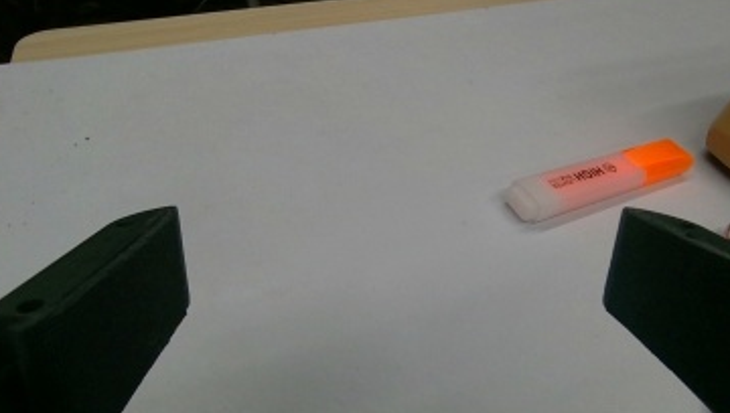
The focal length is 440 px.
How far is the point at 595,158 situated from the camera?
25.4cm

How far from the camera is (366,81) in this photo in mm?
315

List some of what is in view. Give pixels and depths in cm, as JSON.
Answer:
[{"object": "highlighter", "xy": [603, 179], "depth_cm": 23.9}]

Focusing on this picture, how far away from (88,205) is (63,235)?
0.02m

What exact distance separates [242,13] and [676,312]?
435mm

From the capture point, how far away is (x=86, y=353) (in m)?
0.06

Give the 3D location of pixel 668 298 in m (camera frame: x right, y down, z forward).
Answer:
(0.056, 0.017, 0.080)

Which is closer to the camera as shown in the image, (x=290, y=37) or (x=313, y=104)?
(x=313, y=104)

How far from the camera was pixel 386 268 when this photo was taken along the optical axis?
0.21 metres

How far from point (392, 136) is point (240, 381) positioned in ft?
0.55

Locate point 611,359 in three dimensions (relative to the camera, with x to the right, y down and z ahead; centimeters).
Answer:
(10.4, 6.4, 18.2)

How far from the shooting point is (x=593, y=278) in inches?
8.24

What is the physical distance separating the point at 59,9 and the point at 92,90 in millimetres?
1515

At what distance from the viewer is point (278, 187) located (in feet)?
0.79

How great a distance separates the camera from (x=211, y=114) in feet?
0.92

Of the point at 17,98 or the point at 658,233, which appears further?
the point at 17,98

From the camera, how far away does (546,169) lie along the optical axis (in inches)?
10.30
